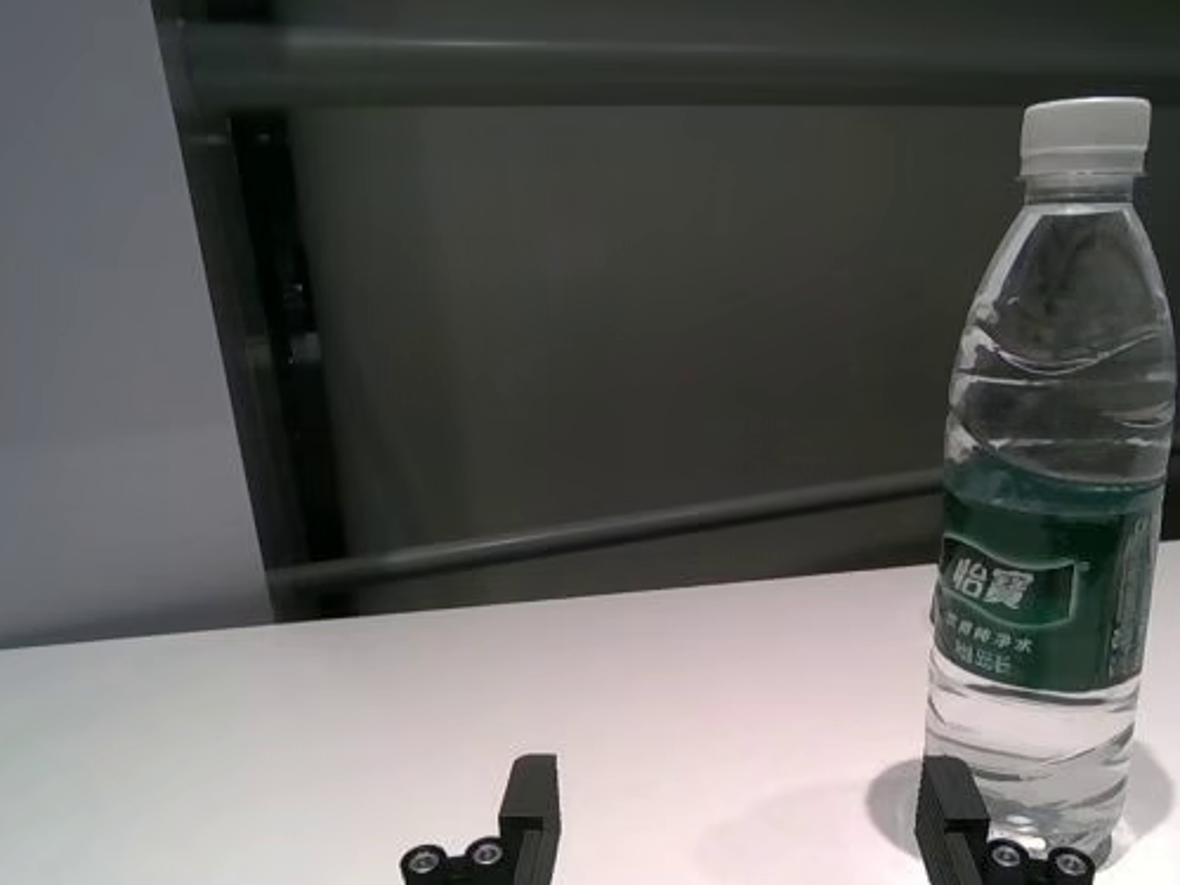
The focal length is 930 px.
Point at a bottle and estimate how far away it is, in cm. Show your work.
Location: (1063, 385)
Edges: (945, 463), (1161, 483)
Size in pixels = √((1161 − 945)² + (483 − 463)²) = 217 px
Actual size ≈ 5.6 cm
Depth = focal length × actual size ÷ size in pixels = 930 × 5.6 ÷ 217 = 24.0 cm
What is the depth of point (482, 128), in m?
0.771
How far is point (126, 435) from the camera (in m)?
0.443
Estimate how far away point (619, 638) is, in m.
0.455
